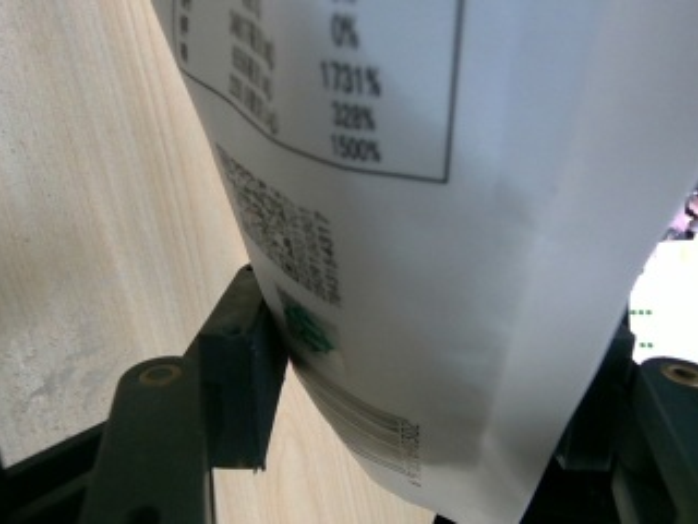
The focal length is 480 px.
Can you tell how far the carton seen at <459, 219> is from the camera, in meters? A rough figure will do. Tell me briefly.
Maybe 0.05 m.
Relative to the camera, is point <328, 280> farther off than point <55, 182>? (Y/N)
N
Point <99, 38> and point <186, 315>: which is further from the camera? Tell me briefly.
Point <186, 315> sits farther back.
If I'm looking through this camera, how far away is point <151, 36>, in meters? A rough figure will do. Tell me briefly.
Maybe 0.18 m.
Can you tell how far point <585, 468> is from the camera, in meters? A rough figure will do. Tell me briefly.
0.08 m or so.
How far into the scene is point <138, 105>, counting from the camera, in meters? A rough figure will do. Tell me briefly.
I'd estimate 0.17 m.
